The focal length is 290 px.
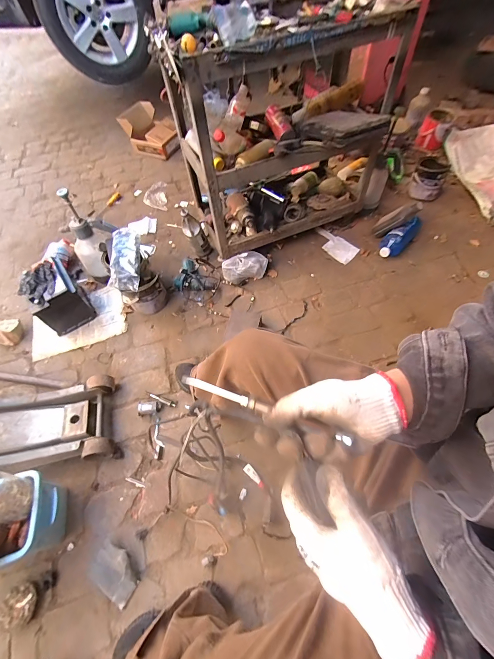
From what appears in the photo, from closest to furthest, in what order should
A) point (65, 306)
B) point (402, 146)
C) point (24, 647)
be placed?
1. point (24, 647)
2. point (65, 306)
3. point (402, 146)

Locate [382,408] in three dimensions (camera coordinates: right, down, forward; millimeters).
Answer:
(136, 80, 290)

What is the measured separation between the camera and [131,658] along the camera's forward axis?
0.546 metres

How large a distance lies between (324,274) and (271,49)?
0.747 m

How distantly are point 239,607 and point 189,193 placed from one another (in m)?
1.609

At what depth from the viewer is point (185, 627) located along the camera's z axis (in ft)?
1.534

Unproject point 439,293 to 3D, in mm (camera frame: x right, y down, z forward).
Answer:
(785, -146, 1182)

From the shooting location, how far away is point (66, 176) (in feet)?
5.414

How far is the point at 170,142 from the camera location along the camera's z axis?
163.2 centimetres

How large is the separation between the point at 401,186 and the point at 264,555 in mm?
1760

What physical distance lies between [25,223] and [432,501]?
188.3cm

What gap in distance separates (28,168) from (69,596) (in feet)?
6.592

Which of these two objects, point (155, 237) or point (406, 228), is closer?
point (406, 228)

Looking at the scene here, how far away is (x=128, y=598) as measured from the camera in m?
0.720

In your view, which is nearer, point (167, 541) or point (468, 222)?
point (167, 541)

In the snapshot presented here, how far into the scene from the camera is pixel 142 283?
1114 mm

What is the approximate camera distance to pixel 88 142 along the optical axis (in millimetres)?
1798

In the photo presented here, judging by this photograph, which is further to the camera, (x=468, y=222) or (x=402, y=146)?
(x=402, y=146)

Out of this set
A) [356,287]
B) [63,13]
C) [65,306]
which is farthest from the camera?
[63,13]

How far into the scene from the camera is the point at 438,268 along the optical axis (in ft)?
4.123

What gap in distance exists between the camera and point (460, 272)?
124.2cm

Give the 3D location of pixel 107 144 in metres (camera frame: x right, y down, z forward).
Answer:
(-0.815, -1.080, 1.743)

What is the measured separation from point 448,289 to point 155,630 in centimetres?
142.7
